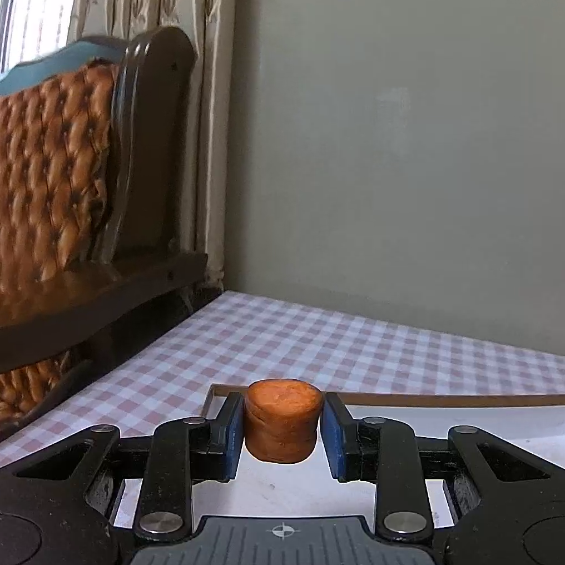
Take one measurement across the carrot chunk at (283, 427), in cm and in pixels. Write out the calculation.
Real size: about 3.0 cm
Edges: (283, 378), (283, 464)
Apparent size = 464 - 378 = 86 px
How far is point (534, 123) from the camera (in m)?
0.441
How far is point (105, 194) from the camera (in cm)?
48.2
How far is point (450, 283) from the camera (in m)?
0.551
